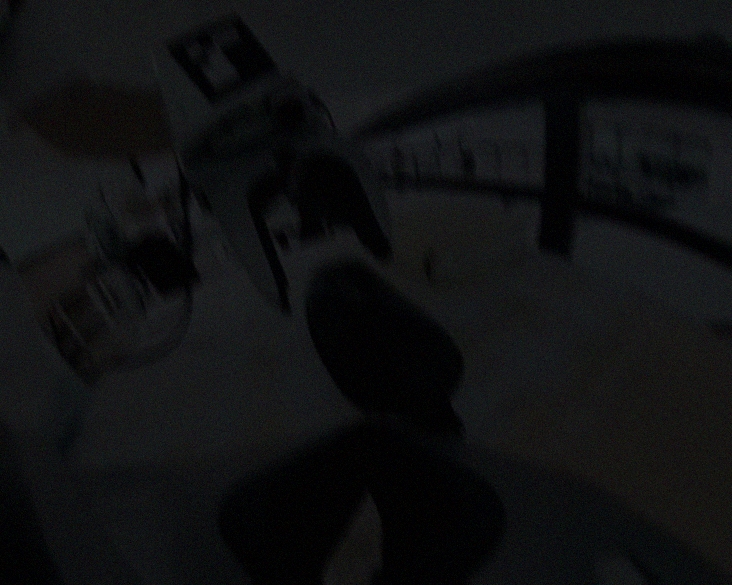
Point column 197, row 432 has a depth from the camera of 132 mm.
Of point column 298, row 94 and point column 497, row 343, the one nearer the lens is point column 298, row 94.
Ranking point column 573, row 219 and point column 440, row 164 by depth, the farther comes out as point column 440, row 164.
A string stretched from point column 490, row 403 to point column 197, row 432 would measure 198 mm.
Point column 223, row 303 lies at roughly 312 mm from the camera.
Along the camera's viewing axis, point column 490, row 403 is 116 mm out.
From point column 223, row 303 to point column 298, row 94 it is 287 mm.
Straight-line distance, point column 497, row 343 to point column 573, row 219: 325 mm.
